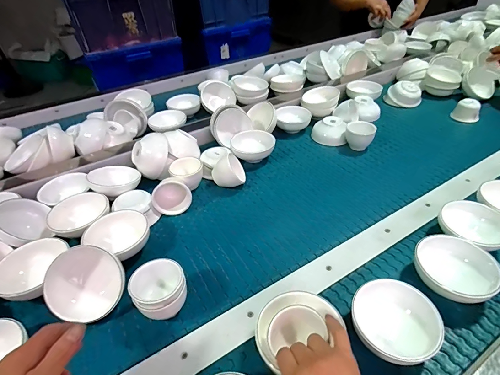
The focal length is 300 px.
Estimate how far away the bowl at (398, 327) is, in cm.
41.8
